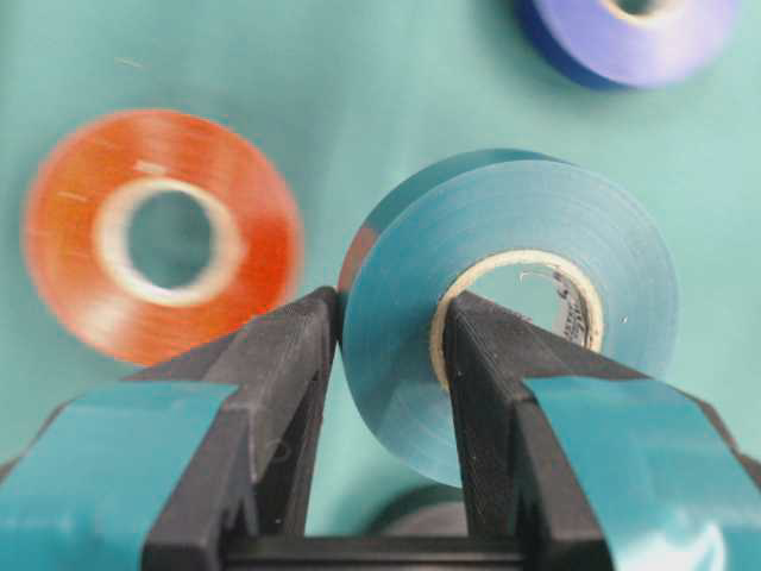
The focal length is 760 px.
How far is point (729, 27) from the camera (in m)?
0.259
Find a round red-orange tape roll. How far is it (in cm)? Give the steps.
Pixel: (131, 157)
Edges: (38, 288), (275, 170)
Size in pixels = sqrt((275 - 38)^2 + (288 - 170)^2) = 265 px
Physical size ≈ 7.5 cm
Depth = focal length * physical size / size in pixels = 760 * 7.5 / 265 = 21.5 cm
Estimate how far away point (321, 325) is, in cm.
13.6
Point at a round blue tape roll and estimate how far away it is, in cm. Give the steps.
Pixel: (603, 46)
Edges: (535, 44), (723, 44)
Size in pixels = 723 - 535 = 188 px
Physical size ≈ 6.6 cm
Depth = focal length * physical size / size in pixels = 760 * 6.6 / 188 = 26.7 cm
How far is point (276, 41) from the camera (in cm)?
24.1
